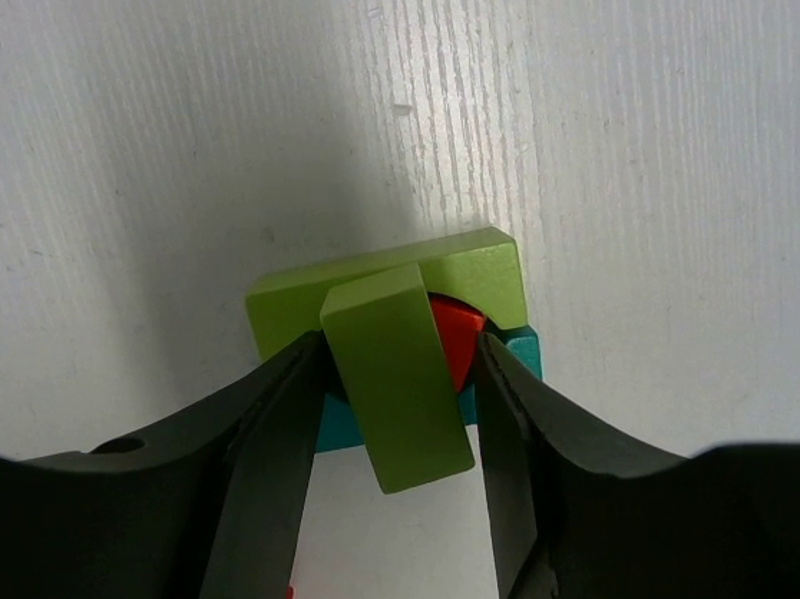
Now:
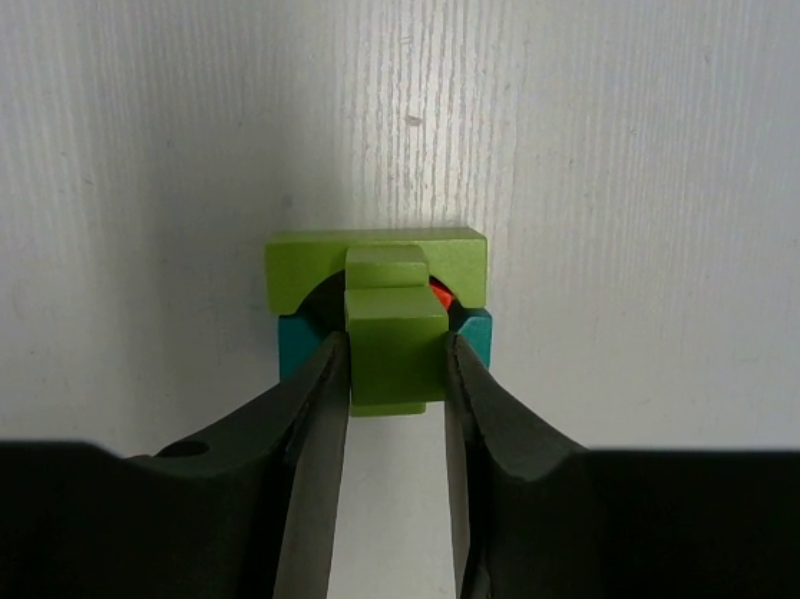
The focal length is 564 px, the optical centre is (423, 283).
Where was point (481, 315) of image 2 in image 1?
[523, 335]
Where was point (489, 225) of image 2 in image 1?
[517, 220]
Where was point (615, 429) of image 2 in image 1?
[712, 435]
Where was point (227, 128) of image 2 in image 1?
[180, 161]
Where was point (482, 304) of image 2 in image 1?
[523, 322]
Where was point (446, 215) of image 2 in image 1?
[462, 217]
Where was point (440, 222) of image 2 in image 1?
[457, 227]
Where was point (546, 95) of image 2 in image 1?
[562, 45]
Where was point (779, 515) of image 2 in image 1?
on the gripper
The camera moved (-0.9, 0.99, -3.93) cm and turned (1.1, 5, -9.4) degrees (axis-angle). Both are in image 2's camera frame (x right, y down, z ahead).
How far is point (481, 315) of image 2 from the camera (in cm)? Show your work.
Same point in image 1: (523, 335)
Lens distortion: small
Corrected for the turn = (523, 335) rotated by (-1.1, -5, 9.4) degrees = (463, 357)
Parallax in y = 357 - 315 = 42 px
Pixels from centre = 357 - 283 = 74 px
Depth = (focal length * move down - pixels from centre * move ahead) / parallax = (564 * 0.99 - 74 * (-3.93)) / 42 = (558.36 - (-290.82)) / 42 = 849.18 / 42 = 20.2 cm
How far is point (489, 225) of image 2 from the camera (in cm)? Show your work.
Same point in image 1: (517, 220)
Lens distortion: small
Corrected for the turn = (517, 220) rotated by (-1.1, -5, 9.4) degrees = (475, 244)
Parallax in y = 244 - 225 = 19 px
Pixels from centre = 244 - 283 = -39 px
Depth = (focal length * move down - pixels from centre * move ahead) / parallax = (564 * 0.99 - (-39) * (-3.93)) / 19 = (558.36 - 153.27) / 19 = 405.09 / 19 = 21.3 cm
